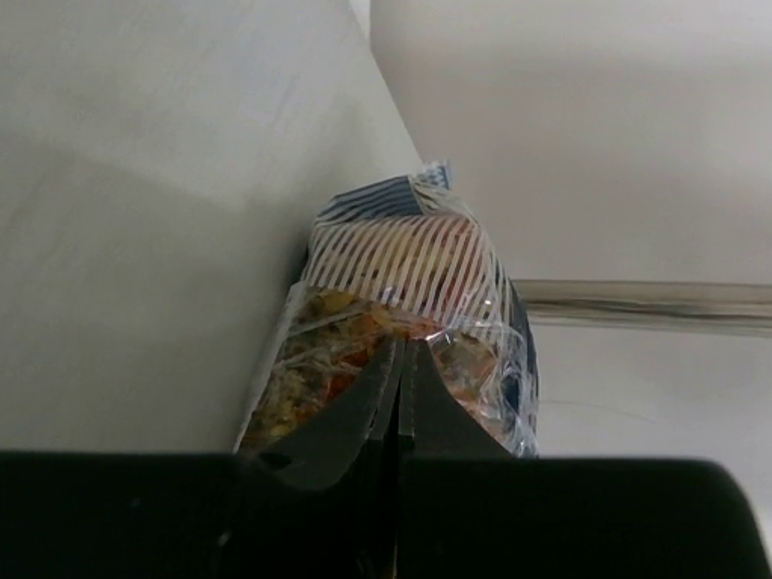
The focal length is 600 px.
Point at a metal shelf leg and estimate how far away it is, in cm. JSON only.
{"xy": [718, 307], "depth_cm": 28.4}
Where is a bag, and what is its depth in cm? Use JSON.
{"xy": [393, 268], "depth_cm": 17.4}
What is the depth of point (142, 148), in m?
0.135
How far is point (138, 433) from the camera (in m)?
0.135
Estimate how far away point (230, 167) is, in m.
0.164
